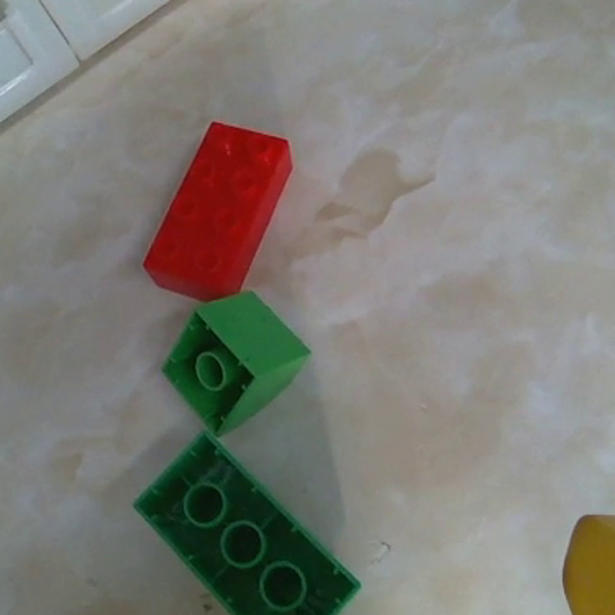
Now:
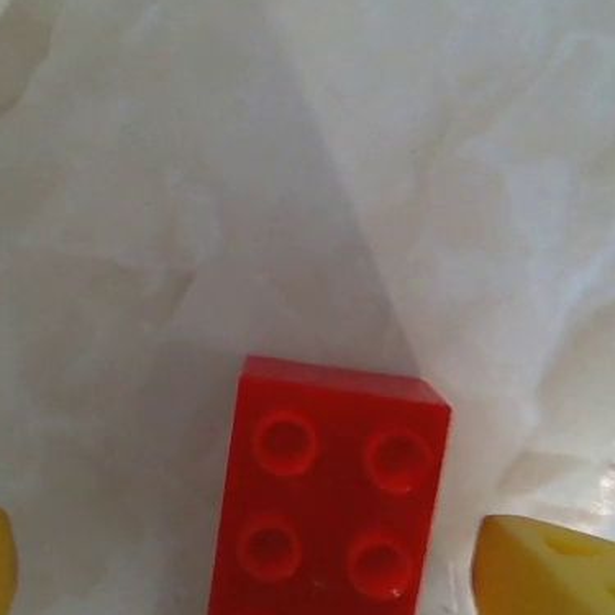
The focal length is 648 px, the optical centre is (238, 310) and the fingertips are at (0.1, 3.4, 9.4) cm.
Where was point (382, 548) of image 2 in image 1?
[248, 178]
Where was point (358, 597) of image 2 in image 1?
[232, 195]
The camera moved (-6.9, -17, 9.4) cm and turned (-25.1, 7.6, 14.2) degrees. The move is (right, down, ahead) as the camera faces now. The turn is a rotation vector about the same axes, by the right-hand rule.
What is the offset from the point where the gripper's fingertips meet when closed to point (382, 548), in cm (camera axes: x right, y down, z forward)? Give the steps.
Match in image 1: (248, 178)
Lens distortion: small
With the camera's turn undone = (248, 178) rotated by (25.1, -7.6, -14.2) degrees = (72, -158)
Parallax in y = -158 - 548 = -706 px
Pixels from centre = -158 - 310 = -468 px
Depth = (focal length * move down - pixels from centre * move ahead) / parallax = (648 * (-17) - (-468) * 9.4) / (-706) = (-11016 - (-4399.2)) / (-706) = -6616.8 / (-706) = 9.4 cm
Right of the camera = (x - centre x) * depth / focal length = (382 - 238) * 9.4 / 648 = 2.1 cm
Down from the camera = (y - centre y) * depth / focal length = (548 - 310) * 9.4 / 648 = 3.5 cm
Offset = (right, down, depth) - fingertips = (2.1, 3.5, 9.4) - (0.1, 3.4, 9.4) = (2.0, 0.1, 0.0) cm
Would the fingertips close on that exact spot? maybe
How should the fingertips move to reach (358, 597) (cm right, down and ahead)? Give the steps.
Match in image 1: (232, 195)
Lens distortion: small
With the camera's turn undone = (232, 195) rotated by (25.1, -7.6, -14.2) degrees = (60, -129)
Parallax in y = -129 - 597 = -726 px
Pixels from centre = -129 - 310 = -439 px
Depth = (focal length * move down - pixels from centre * move ahead) / parallax = (648 * (-17) - (-439) * 9.4) / (-726) = (-11016 - (-4126.6)) / (-726) = -6889.4 / (-726) = 9.5 cm
Right of the camera = (x - centre x) * depth / focal length = (358 - 238) * 9.5 / 648 = 1.8 cm
Down from the camera = (y - centre y) * depth / focal length = (597 - 310) * 9.5 / 648 = 4.2 cm
Offset = (right, down, depth) - fingertips = (1.8, 4.2, 9.5) - (0.1, 3.4, 9.4) = (1.7, 0.8, 0.1) cm
Would the fingertips close on that exact spot? yes
